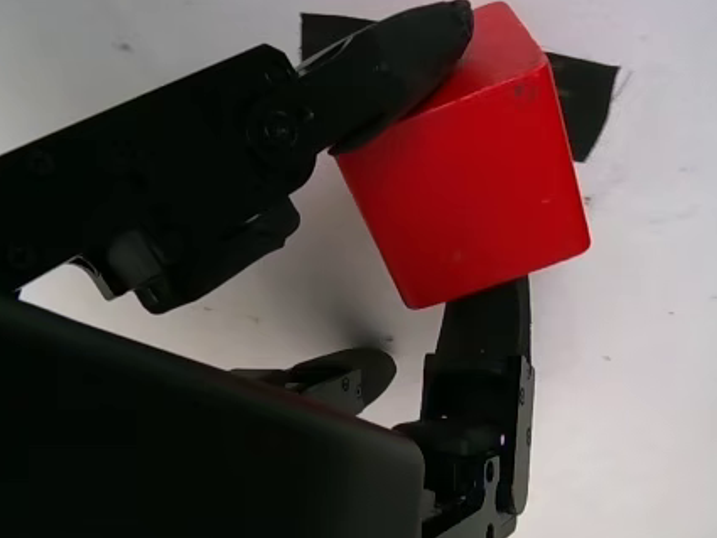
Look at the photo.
> Depth check: which is nearer the camera, pixel [660, 368] or pixel [196, 48]?
Pixel [196, 48].
> Depth check: which is nearer the camera, pixel [112, 12] or pixel [586, 388]?
Pixel [112, 12].
> Pixel [707, 371] closer than 0.2 m to the lens?
No.
